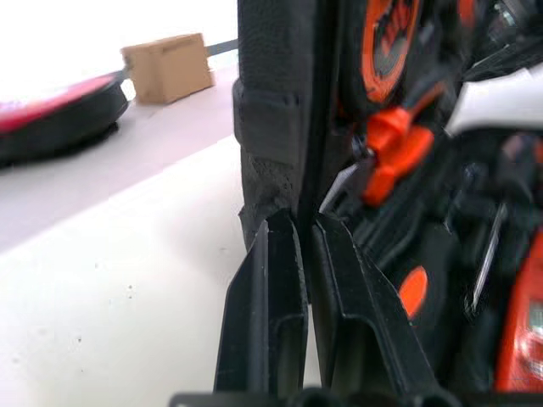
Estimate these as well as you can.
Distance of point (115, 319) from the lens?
The estimated depth of point (115, 319) from the camera is 0.168 m.

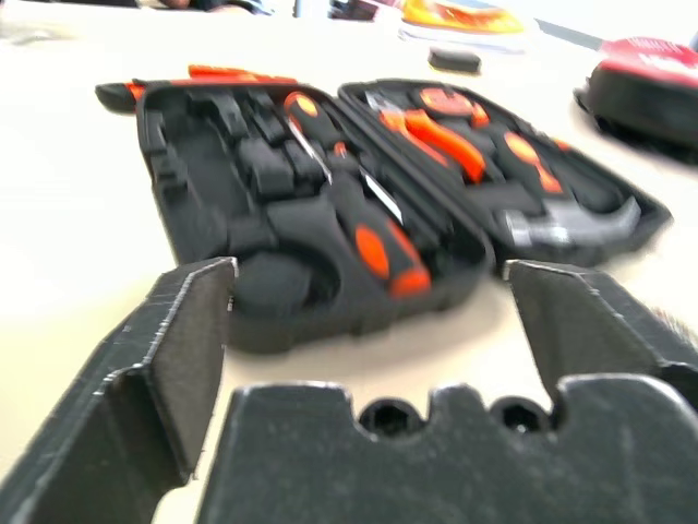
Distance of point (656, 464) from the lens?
The estimated depth of point (656, 464) from the camera is 0.042 m.

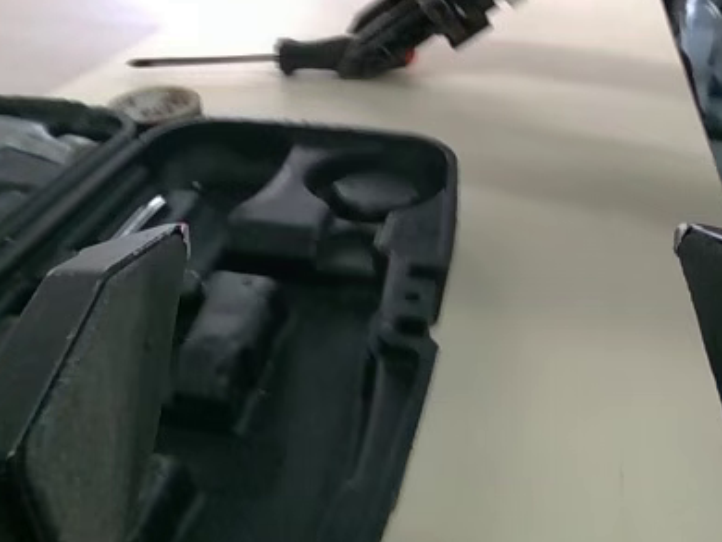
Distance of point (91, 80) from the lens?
The estimated depth of point (91, 80) from the camera is 0.443 m.

